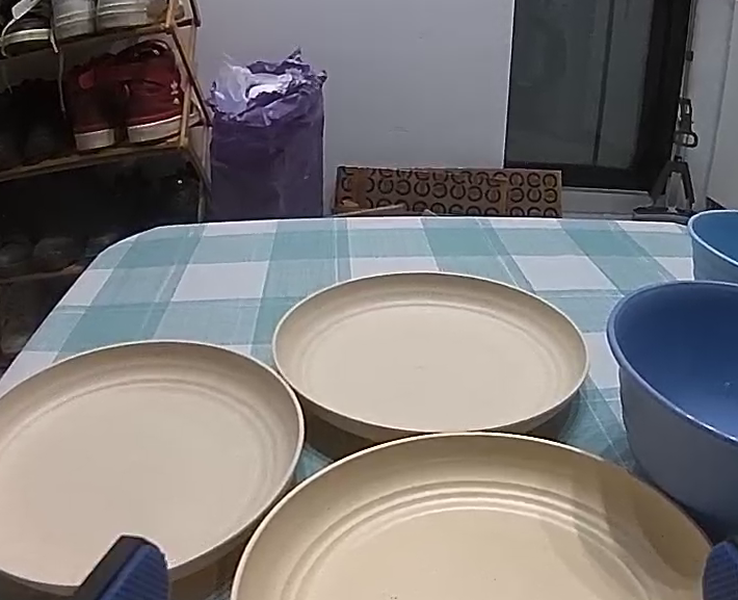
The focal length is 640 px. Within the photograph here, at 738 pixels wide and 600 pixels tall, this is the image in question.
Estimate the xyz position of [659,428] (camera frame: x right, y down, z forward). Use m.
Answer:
(0.118, 0.052, 0.238)

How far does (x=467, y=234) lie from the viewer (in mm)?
635

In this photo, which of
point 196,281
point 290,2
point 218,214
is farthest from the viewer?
point 290,2

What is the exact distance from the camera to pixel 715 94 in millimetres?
1896

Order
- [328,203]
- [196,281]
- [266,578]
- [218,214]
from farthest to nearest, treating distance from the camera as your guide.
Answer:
1. [328,203]
2. [218,214]
3. [196,281]
4. [266,578]

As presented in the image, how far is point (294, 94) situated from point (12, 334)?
80.5 centimetres

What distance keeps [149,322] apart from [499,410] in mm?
273

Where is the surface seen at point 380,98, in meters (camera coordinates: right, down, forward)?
(0.019, -0.422, 1.290)

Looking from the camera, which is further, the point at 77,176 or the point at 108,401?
the point at 77,176

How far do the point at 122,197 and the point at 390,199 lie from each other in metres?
0.555

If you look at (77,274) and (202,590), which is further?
(77,274)

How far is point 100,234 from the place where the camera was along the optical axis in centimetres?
114.7

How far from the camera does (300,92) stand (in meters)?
0.971

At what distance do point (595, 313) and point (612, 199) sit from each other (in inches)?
69.07

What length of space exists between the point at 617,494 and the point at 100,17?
40.59 inches

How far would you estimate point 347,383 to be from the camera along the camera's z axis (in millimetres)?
391

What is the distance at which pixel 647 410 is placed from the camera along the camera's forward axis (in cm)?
24.1

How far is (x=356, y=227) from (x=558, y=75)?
1.562m

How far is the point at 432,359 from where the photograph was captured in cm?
42.2

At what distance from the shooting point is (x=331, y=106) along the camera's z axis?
1290mm

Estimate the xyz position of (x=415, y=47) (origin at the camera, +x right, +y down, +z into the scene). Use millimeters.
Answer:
(86, -524, 1246)

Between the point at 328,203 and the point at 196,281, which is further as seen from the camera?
the point at 328,203

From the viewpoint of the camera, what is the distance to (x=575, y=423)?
1.162ft
